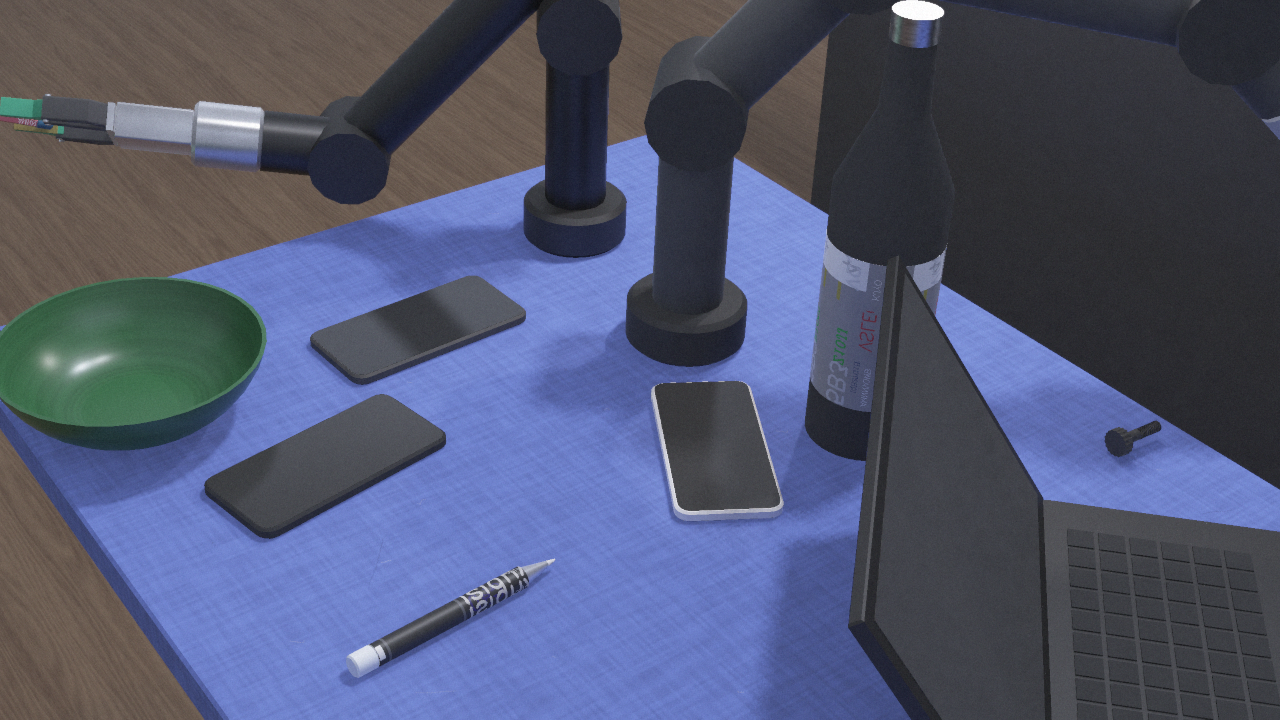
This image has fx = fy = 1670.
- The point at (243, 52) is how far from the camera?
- The point at (243, 52) sits about 3261mm away.
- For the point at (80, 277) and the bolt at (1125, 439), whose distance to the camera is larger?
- The point at (80, 277) is deeper.
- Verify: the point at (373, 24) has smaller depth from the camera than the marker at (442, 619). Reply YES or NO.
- NO.
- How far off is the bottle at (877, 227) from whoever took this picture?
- About 1011mm.
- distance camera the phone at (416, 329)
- It's roughly 1204mm from the lens.
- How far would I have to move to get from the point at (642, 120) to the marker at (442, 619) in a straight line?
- Somewhere around 2213mm.
